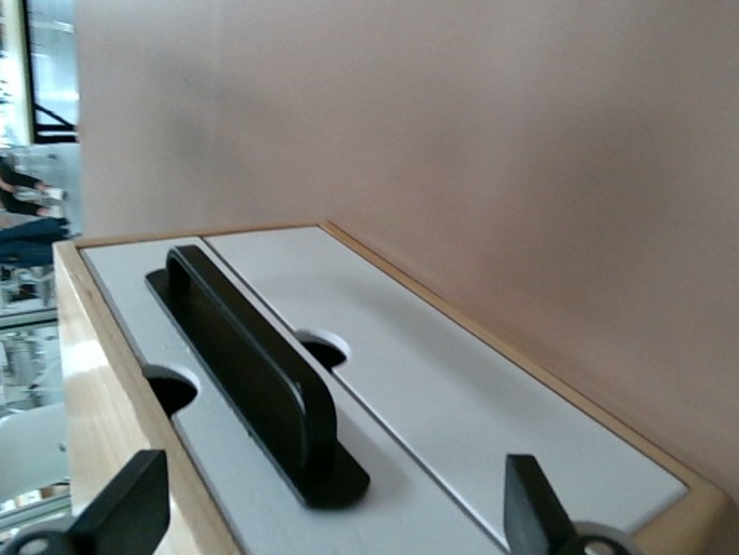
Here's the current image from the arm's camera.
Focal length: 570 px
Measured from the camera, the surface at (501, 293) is 33.7 cm away.
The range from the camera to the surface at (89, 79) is 113.8 cm.
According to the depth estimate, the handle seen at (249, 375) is 25.4 cm from the camera.
